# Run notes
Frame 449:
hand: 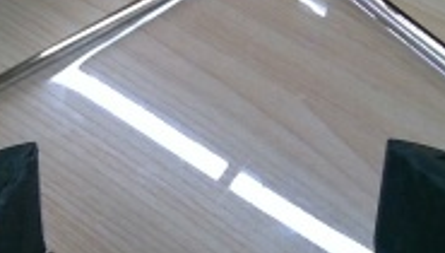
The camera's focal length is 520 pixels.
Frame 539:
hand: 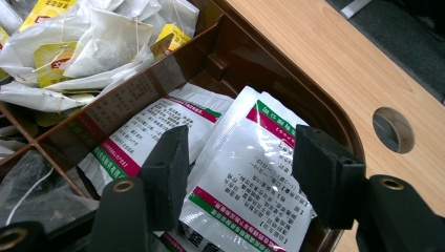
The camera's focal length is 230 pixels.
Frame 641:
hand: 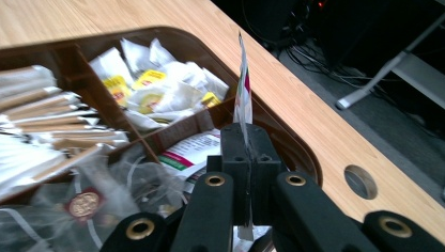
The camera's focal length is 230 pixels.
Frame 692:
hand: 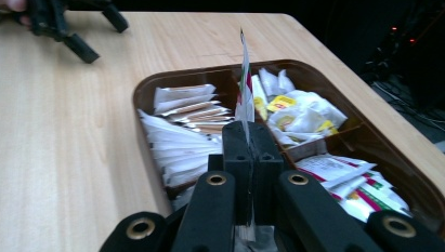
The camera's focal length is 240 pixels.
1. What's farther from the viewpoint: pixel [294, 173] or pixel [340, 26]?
Pixel [340, 26]
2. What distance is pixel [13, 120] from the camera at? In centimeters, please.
25.1 cm
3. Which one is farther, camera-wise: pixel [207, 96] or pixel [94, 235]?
Pixel [207, 96]
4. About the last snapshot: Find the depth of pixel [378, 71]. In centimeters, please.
173.3 cm
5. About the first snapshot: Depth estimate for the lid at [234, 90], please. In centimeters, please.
18.8 cm
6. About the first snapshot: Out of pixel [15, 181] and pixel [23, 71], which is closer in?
Pixel [15, 181]
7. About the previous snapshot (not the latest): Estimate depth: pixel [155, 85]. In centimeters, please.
22.5 cm
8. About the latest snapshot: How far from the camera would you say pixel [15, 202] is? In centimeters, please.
20.3 cm
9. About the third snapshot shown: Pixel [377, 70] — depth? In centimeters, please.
169.0 cm
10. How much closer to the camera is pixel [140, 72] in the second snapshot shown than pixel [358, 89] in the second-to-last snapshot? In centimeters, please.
160.5 cm
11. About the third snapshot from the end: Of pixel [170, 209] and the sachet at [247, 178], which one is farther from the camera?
The sachet at [247, 178]
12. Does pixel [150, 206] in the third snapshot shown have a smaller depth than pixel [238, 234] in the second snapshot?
Nope
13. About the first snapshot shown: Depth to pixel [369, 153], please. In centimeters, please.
18.0 cm
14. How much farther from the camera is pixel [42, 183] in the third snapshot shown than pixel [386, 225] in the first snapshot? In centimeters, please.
5.0 cm
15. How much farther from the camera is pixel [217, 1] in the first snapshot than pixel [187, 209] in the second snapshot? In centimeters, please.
11.0 cm
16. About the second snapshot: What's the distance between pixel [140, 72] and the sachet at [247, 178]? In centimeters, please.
7.8 cm
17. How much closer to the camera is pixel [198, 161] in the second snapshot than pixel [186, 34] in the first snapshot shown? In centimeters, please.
8.9 cm
